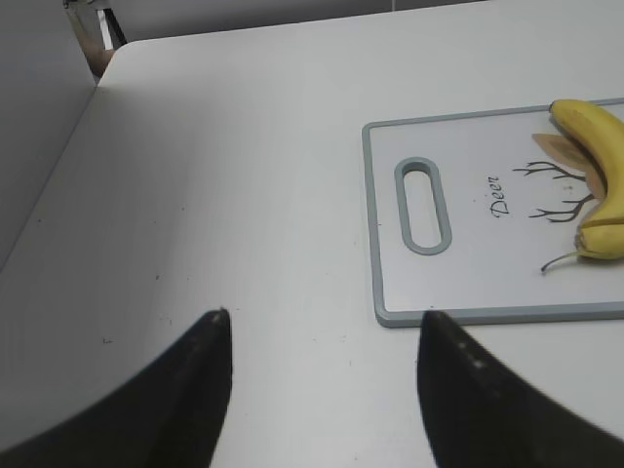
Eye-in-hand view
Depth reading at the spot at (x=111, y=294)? Around 397 millimeters
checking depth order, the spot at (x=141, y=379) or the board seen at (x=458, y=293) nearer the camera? The spot at (x=141, y=379)
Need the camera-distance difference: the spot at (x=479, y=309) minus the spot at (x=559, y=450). Around 284 millimeters
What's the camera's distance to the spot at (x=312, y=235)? Around 415 millimeters
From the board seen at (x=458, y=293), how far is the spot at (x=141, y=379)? Around 307 millimeters
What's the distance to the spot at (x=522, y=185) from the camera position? Around 416 millimeters
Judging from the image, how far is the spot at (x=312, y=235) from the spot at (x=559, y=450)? Around 353 millimeters
